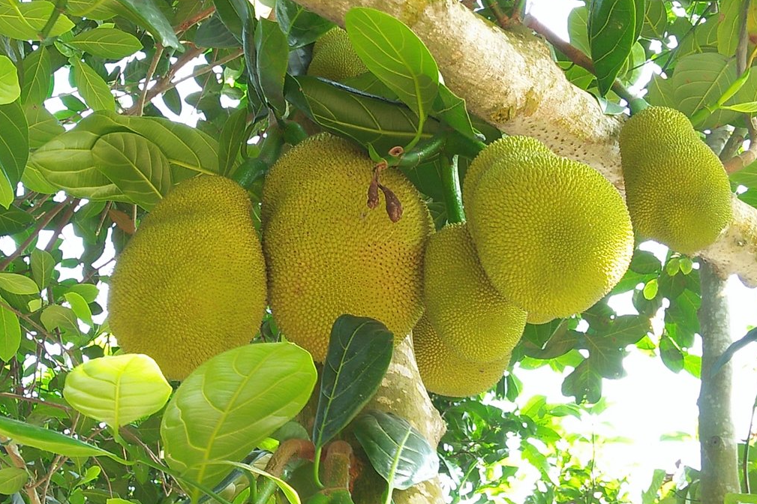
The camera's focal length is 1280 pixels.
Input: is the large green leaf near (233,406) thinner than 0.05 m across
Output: No.
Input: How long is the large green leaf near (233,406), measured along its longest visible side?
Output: About 0.18 m.
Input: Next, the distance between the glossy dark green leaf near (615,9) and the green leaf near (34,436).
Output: About 1.01 m.
